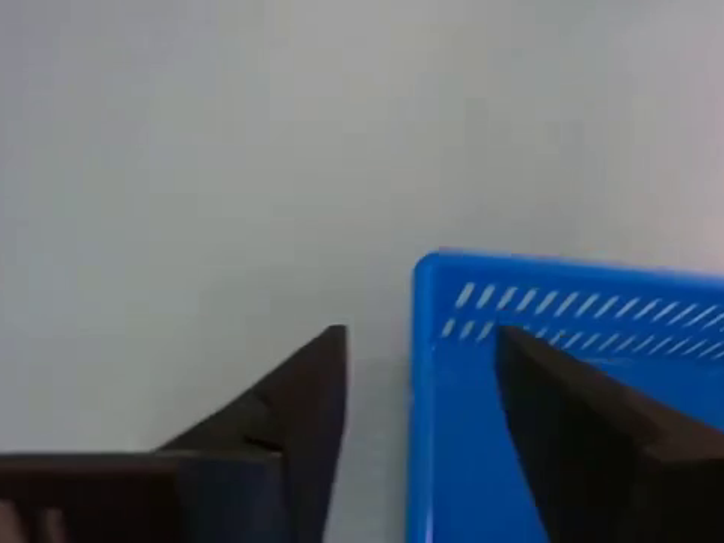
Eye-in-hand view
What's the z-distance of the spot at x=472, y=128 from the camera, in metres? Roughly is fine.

about 0.23 metres

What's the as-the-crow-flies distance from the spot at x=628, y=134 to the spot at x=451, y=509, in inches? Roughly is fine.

about 8 inches

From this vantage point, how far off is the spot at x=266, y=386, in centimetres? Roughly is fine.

about 8 centimetres

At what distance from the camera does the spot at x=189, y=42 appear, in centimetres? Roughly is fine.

about 24 centimetres

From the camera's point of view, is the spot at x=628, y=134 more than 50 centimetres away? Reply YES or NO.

NO

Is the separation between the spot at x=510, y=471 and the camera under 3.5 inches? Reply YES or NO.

NO

